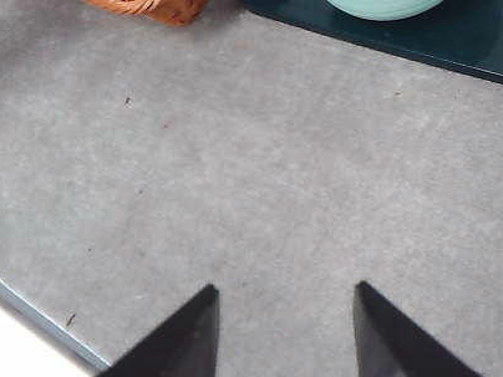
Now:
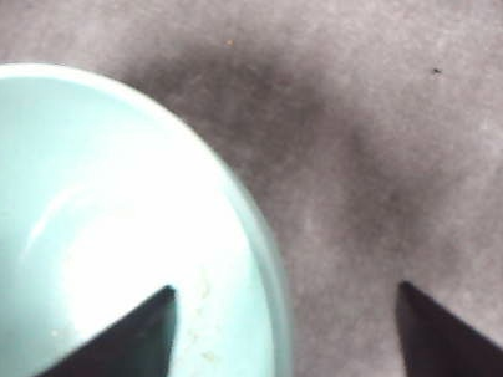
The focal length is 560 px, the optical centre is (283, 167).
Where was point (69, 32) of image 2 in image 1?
[232, 83]
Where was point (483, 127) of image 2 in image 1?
[416, 114]
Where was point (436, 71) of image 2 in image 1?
[397, 94]
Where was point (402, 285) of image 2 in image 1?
on the gripper
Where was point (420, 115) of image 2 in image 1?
[389, 111]
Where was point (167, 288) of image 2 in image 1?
on the gripper
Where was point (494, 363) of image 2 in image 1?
on the gripper
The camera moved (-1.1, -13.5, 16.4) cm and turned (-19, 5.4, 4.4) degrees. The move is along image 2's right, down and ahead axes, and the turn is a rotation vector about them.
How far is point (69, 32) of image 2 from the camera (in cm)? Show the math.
Match in image 1: (232, 83)
Lens distortion: small
With the camera's turn undone = (232, 83) rotated by (19, -5.4, -4.4) degrees = (154, -121)
Shift in y = -121 - 32 = -153 px
Pixels from centre = -121 - 167 = -288 px
Depth = (focal length * move down - pixels from centre * move ahead) / shift = (560 * (-13.5) - (-288) * 16.4) / (-153) = (-7560 - (-4723.2)) / (-153) = -2836.8 / (-153) = 18.5 cm
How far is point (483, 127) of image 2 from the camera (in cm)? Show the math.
Match in image 1: (416, 114)
Lens distortion: small
With the camera's turn undone = (416, 114) rotated by (19, -5.4, -4.4) degrees = (358, -93)
Shift in y = -93 - 127 = -220 px
Pixels from centre = -93 - 167 = -260 px
Depth = (focal length * move down - pixels from centre * move ahead) / shift = (560 * (-13.5) - (-260) * 16.4) / (-220) = (-7560 - (-4264)) / (-220) = -3296 / (-220) = 15.0 cm
